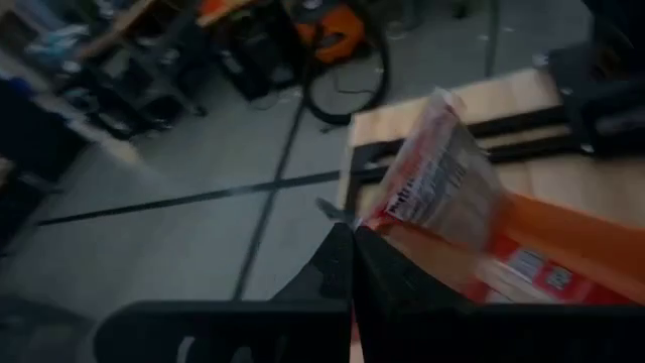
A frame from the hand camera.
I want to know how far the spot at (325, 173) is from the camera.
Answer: Looks like 1938 mm.
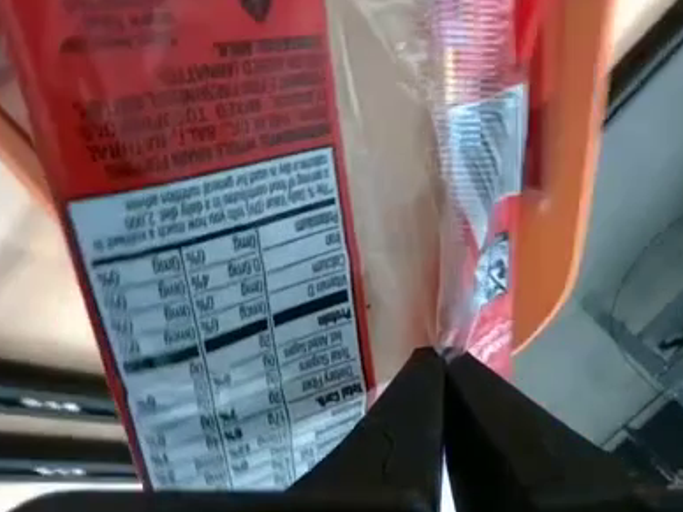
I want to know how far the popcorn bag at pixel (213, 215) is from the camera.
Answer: Looks like 105 mm.
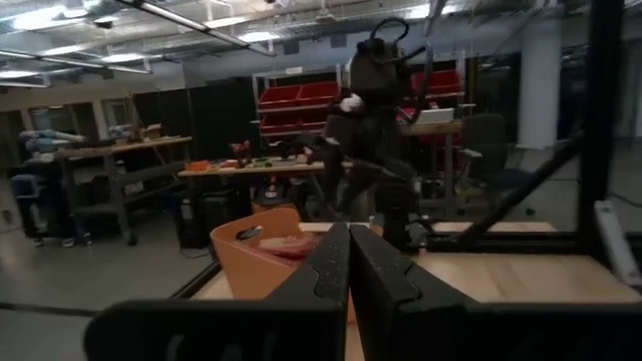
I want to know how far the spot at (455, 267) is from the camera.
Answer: Looks like 618 mm.
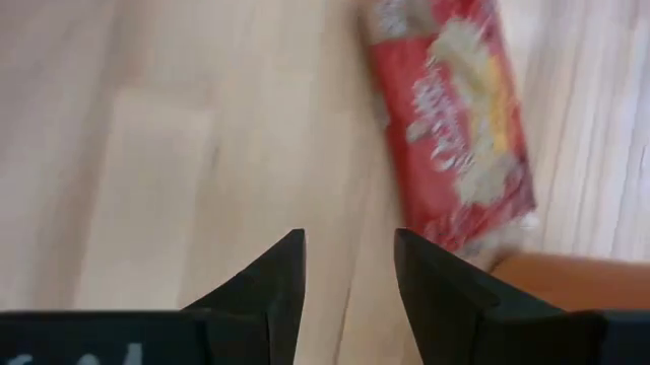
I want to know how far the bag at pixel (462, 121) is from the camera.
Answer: Looks like 198 mm.
